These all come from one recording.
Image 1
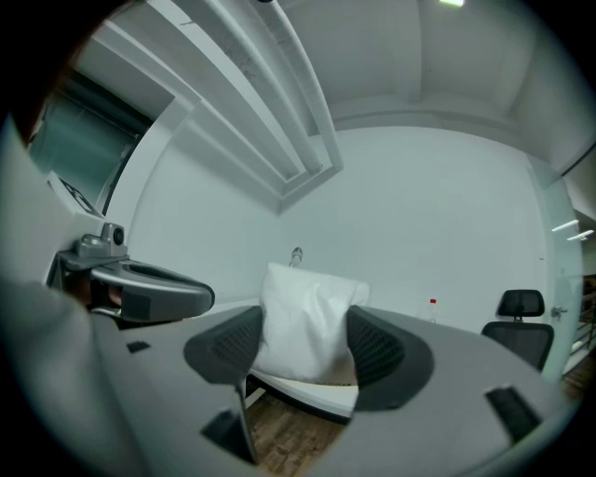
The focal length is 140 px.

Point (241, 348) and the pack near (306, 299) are 0.052 meters apart.
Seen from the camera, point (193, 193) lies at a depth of 0.590 meters.
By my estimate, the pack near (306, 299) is 0.094 meters from the camera.
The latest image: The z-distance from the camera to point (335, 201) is 1.016 meters.
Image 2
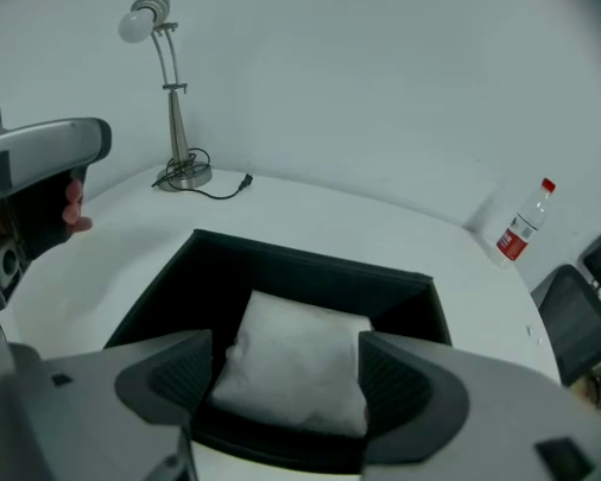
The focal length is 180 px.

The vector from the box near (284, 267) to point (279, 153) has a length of 0.412 meters.
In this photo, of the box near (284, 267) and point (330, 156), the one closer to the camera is the box near (284, 267).
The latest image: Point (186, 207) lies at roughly 0.329 meters from the camera.
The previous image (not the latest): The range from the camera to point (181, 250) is 0.551 meters.
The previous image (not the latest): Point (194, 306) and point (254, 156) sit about 1.095 meters from each other.
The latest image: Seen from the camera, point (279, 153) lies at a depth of 0.461 meters.
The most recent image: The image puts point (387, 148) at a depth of 0.384 meters.
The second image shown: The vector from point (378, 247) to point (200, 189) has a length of 0.415 meters.
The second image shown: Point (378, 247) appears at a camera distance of 0.309 meters.
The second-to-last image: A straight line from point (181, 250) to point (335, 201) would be 1.008 meters long.
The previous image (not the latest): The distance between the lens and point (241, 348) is 0.066 meters.
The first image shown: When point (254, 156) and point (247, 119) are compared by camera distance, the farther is point (254, 156).
